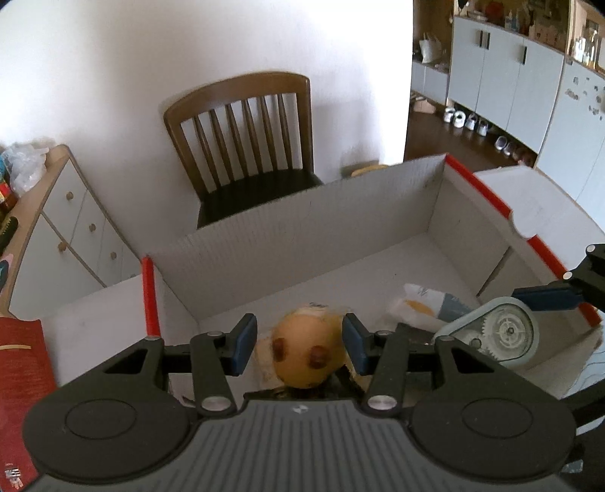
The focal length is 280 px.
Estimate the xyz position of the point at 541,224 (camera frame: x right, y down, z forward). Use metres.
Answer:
(0.351, -0.041, 0.297)

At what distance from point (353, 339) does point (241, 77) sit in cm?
84.0

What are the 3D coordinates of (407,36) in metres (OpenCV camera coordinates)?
(0.409, -0.813, 0.781)

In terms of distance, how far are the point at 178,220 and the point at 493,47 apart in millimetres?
2304

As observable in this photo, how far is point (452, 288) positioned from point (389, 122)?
1.025m

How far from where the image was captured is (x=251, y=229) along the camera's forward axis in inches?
8.14

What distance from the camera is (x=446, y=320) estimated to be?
0.169 meters

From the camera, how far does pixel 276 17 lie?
0.625m

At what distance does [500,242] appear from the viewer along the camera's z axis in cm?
19.7

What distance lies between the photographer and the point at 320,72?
0.814 m

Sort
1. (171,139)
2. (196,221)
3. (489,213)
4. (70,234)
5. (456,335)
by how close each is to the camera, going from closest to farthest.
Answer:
(456,335), (489,213), (70,234), (171,139), (196,221)

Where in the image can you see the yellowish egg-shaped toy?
[304, 350]

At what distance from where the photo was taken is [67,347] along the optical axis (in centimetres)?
24.9

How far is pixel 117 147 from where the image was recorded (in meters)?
0.717

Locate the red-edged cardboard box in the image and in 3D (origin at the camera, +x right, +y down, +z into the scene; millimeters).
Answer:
(378,212), at (72, -36, 247)

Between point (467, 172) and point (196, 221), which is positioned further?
point (196, 221)

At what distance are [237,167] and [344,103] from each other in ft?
1.509

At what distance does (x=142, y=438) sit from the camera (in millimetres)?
43

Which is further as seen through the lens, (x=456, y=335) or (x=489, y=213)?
(x=489, y=213)
